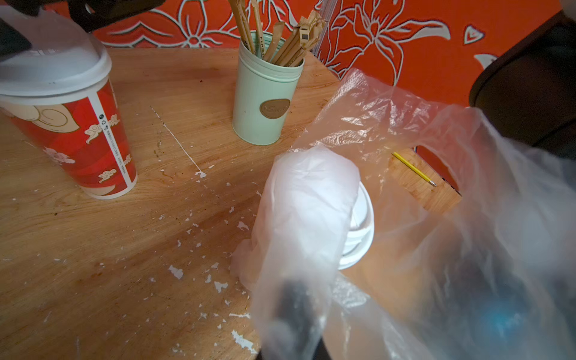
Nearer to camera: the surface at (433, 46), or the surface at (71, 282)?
That's the surface at (71, 282).

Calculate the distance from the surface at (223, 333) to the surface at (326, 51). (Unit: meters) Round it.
About 0.84 metres apart.

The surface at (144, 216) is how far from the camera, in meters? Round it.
About 0.27 metres.

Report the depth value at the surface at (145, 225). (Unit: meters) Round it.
0.27 metres.

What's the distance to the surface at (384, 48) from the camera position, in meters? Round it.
0.62 metres, roughly.

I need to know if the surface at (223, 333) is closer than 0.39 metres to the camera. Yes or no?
yes

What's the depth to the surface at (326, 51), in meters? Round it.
Around 0.77 metres.

